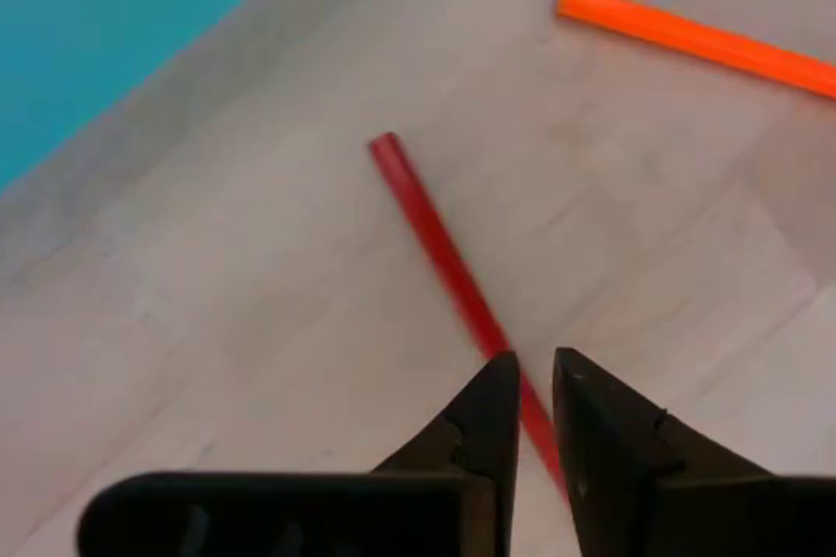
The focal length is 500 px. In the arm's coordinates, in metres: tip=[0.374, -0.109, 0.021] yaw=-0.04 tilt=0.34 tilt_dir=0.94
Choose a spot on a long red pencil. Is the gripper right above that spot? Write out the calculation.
Long red pencil: pixel (401, 177)
Spot straight below the gripper: (496, 348)
Gap right in the picture: about -0.024 m
Gap up in the picture: about 0.045 m
Picture right, in the arm's axes = (cos(yaw), sin(yaw)) = (cos(-0.04), sin(-0.04)) = (0.999, -0.040)
Picture up, in the arm's axes = (-sin(yaw), cos(yaw)) = (0.040, 0.999)
Move = gap right * picture right + gap up * picture up = -0.024 * (0.999, -0.040) + 0.045 * (0.040, 0.999) = (-0.022, 0.046) m
New position = tip + move = (0.374, -0.109) + (-0.022, 0.046) = (0.352, -0.063) m
Length of the move = sqrt((-0.022)^2 + 0.046^2) = 0.051 m
Lined up (within 0.02 m)? 0.051 >= 0.02, so no
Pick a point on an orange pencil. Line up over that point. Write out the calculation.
Orange pencil: pixel (711, 48)
Spot straight below the gripper: (496, 348)
Gap right in the picture: about 0.056 m
Gap up in the picture: about 0.078 m
Picture right, in the arm's axes = (cos(yaw), sin(yaw)) = (cos(-0.04), sin(-0.04)) = (0.999, -0.040)
Picture up, in the arm's axes = (-sin(yaw), cos(yaw)) = (0.040, 0.999)
Move = gap right * picture right + gap up * picture up = 0.056 * (0.999, -0.040) + 0.078 * (0.040, 0.999) = (0.059, 0.076) m
New position = tip + move = (0.374, -0.109) + (0.059, 0.076) = (0.433, -0.033) m
Length of the move = sqrt(0.059^2 + 0.076^2) = 0.096 m
Lined up to begin with (within 0.02 m)? 0.096 >= 0.02, so no
